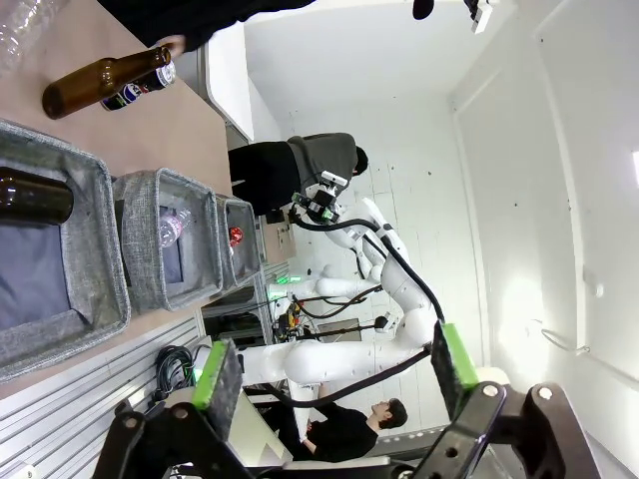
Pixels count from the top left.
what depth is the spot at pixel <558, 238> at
The camera is 224.2 centimetres from the spot at pixel <558, 238>.
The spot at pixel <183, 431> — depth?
That's 9.0 centimetres.
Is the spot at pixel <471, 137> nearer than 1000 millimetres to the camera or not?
No
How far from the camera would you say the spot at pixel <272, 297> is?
It's about 216.6 centimetres away.
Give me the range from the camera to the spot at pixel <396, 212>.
Roughly 400.3 centimetres from the viewpoint.
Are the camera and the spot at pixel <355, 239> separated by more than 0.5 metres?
Yes
